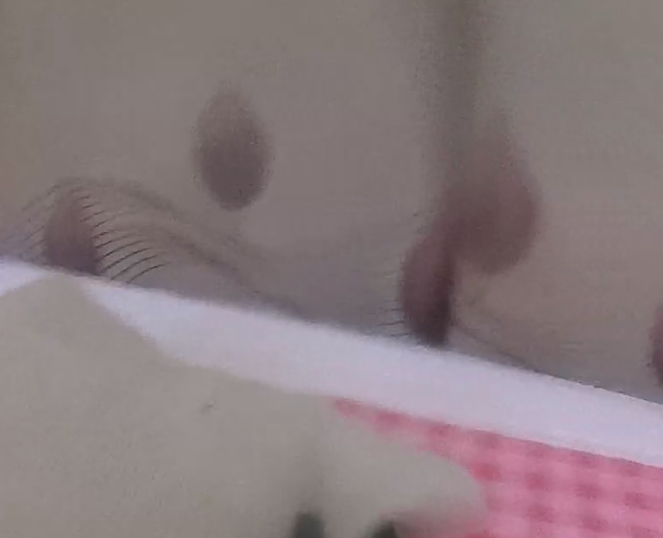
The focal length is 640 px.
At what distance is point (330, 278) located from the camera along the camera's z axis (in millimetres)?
423

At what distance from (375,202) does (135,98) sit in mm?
179

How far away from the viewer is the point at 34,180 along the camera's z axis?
45.7cm

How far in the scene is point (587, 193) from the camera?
326 mm

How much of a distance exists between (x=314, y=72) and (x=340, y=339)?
16.8 centimetres

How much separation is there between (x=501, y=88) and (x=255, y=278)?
0.212 meters

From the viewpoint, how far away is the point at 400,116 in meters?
0.376

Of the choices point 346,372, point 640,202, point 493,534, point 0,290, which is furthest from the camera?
point 0,290

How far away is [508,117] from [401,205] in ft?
0.326

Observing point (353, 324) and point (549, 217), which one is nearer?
point (549, 217)

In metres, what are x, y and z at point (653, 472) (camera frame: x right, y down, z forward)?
(0.174, 0.104, 0.304)

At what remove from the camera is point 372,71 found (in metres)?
0.371

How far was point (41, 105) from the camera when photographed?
0.434 metres

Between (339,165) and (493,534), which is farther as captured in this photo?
(339,165)

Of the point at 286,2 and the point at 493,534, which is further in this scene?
the point at 286,2

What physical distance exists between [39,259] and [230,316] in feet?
0.594

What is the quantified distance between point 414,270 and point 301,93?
0.130m

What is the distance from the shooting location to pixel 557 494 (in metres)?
0.283

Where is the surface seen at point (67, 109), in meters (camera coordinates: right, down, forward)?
(-0.188, -0.121, 0.431)

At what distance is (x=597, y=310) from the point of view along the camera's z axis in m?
0.359

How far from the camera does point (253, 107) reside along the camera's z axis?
0.399 m

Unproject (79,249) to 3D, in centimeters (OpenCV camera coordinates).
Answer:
(-19.2, -2.0, 47.1)

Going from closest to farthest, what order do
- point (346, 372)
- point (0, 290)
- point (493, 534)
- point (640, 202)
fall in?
1. point (493, 534)
2. point (640, 202)
3. point (346, 372)
4. point (0, 290)
